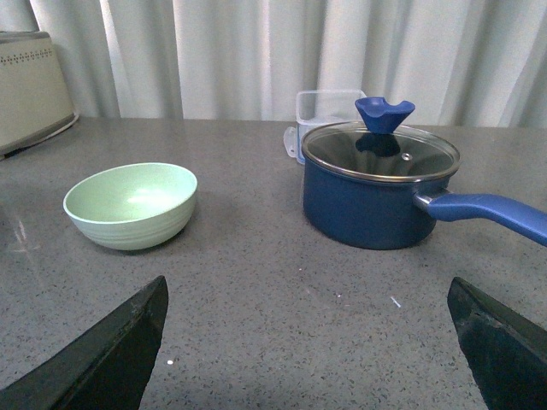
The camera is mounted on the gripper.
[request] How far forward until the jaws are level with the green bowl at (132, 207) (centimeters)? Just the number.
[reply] 29
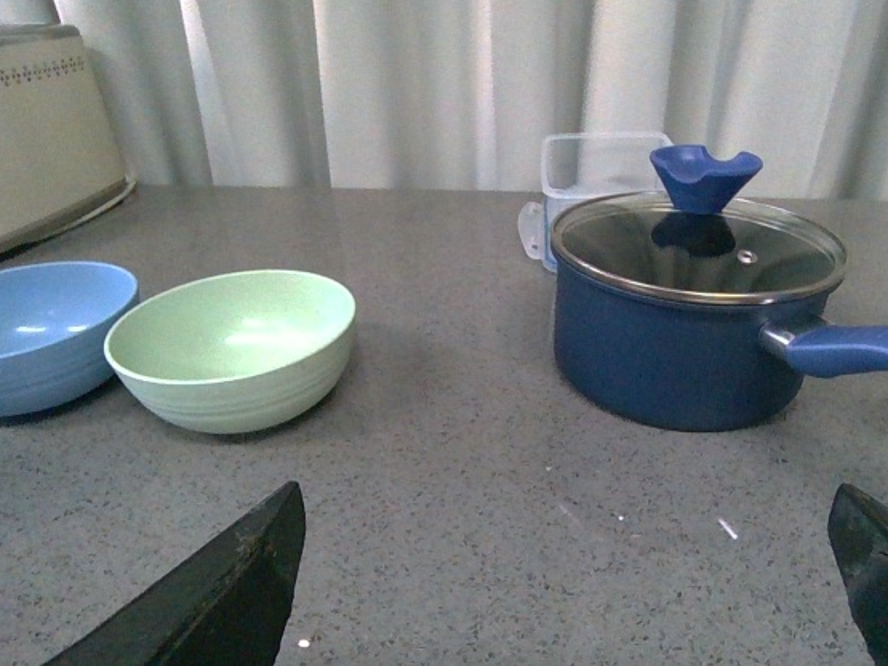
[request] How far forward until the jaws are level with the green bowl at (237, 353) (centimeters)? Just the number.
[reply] 29
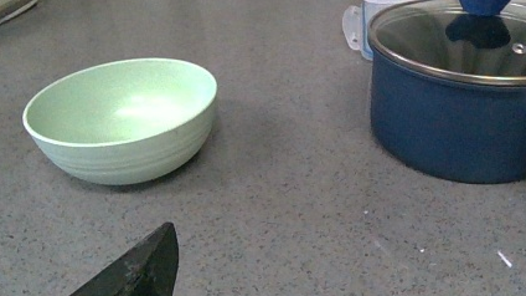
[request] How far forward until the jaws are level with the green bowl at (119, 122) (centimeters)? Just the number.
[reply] 29
